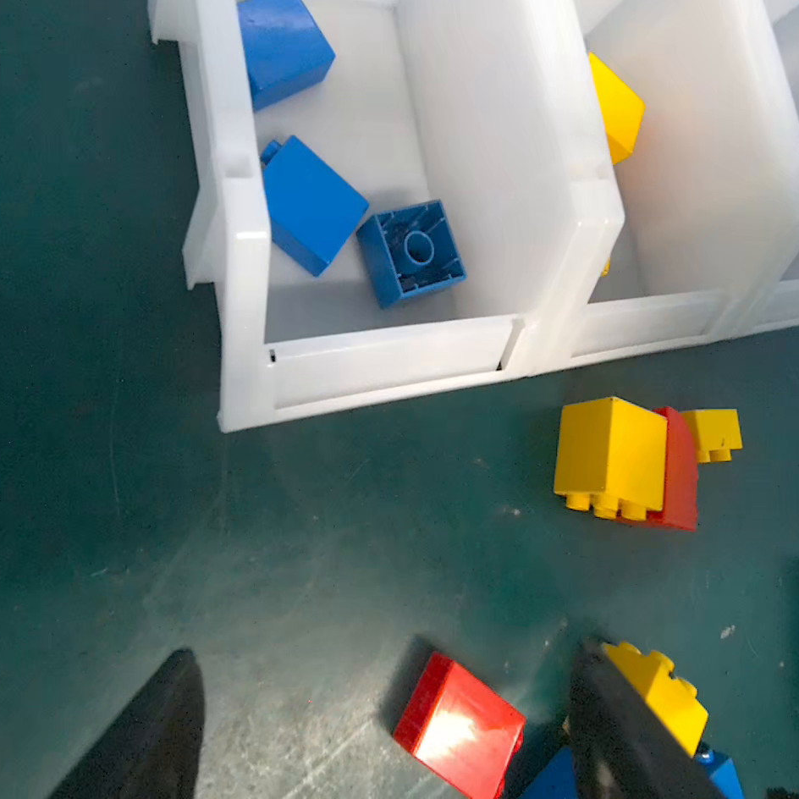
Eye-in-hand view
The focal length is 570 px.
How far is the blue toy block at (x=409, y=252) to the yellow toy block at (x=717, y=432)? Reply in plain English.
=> Straight-line distance, the blue toy block at (x=409, y=252) to the yellow toy block at (x=717, y=432): 18.4 cm.
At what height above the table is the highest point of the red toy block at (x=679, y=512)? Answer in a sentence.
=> Measured up from the table, the highest point of the red toy block at (x=679, y=512) is at 3.0 cm.
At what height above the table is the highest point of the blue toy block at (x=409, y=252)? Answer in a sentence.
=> Measured up from the table, the highest point of the blue toy block at (x=409, y=252) is at 2.2 cm.
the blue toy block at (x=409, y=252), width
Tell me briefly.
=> The blue toy block at (x=409, y=252) measures 3.6 cm across.
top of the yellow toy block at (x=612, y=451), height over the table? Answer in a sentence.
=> The top of the yellow toy block at (x=612, y=451) is 3.0 cm above the table.
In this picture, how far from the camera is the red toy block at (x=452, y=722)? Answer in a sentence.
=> From the lens, the red toy block at (x=452, y=722) is about 19.9 cm away.
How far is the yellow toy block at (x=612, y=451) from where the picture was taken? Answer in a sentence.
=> The yellow toy block at (x=612, y=451) lies at roughly 23.1 cm from the camera.
